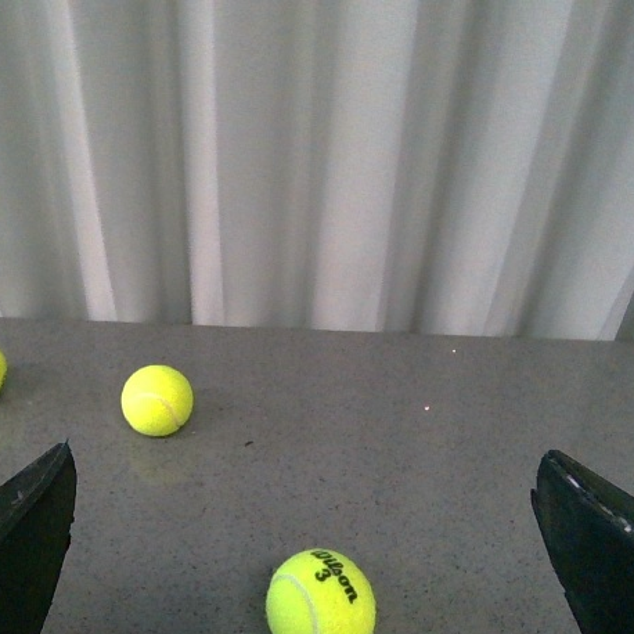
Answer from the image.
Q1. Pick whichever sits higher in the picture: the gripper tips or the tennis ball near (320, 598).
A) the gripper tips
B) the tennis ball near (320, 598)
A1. A

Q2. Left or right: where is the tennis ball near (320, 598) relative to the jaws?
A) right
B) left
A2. A

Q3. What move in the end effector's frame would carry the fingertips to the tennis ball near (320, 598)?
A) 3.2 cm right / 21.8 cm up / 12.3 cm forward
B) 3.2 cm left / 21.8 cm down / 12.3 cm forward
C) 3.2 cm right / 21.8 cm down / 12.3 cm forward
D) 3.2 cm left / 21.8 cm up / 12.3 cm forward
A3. C

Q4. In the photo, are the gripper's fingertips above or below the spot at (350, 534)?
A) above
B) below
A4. A

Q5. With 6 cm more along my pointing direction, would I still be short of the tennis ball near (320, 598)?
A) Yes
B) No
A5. A

